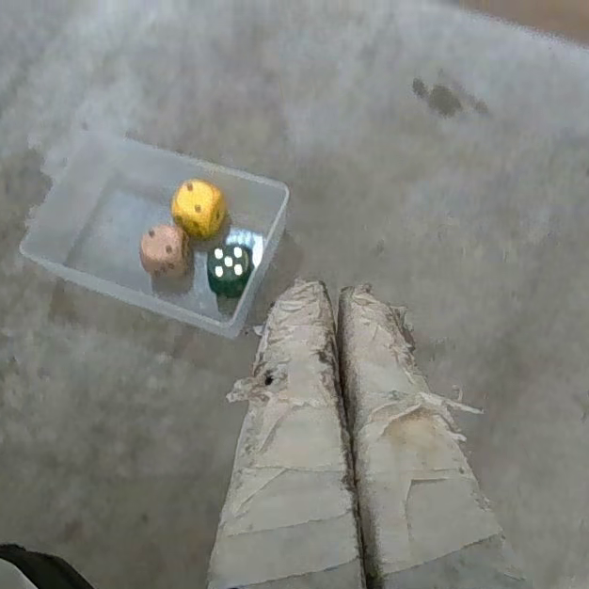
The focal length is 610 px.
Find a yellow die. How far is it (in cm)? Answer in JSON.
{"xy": [197, 205], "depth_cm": 69.7}
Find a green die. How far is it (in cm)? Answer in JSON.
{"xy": [230, 260], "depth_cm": 67.2}
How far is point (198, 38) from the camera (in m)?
0.85
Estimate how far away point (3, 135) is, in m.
0.82
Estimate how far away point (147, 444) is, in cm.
67.0
